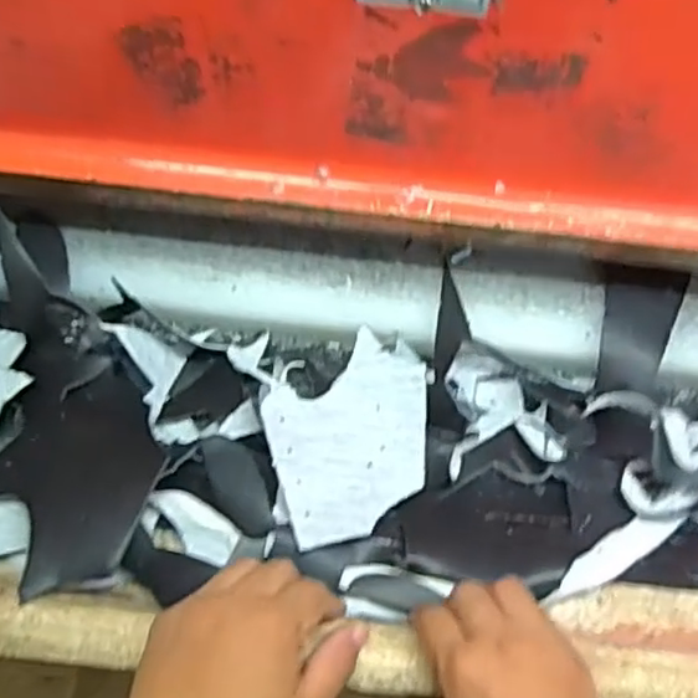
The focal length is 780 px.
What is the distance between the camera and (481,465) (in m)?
0.500

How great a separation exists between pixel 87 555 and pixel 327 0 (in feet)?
1.029

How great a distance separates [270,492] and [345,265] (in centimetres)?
16.2

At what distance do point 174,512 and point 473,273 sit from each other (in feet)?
0.821

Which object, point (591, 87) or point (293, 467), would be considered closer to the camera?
point (591, 87)

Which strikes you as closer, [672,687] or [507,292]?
[672,687]

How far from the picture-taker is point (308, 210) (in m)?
0.486

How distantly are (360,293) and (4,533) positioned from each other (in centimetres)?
26.5

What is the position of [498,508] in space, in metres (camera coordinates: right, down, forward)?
(0.095, 0.103, 0.482)

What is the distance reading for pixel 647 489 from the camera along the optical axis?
0.492 meters

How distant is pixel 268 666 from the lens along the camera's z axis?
356mm

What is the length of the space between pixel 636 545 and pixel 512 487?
0.272 ft

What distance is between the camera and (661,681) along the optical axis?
40.6 cm

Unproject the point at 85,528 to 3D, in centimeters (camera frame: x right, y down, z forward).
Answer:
(-15.1, 10.5, 43.7)

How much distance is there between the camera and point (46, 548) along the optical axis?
429 millimetres

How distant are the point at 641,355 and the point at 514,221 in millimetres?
126

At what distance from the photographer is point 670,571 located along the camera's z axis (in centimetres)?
45.5

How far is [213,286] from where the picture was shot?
515 millimetres

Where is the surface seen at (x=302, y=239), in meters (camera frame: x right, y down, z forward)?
(-0.031, -0.070, 0.532)

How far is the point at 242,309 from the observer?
0.516 m
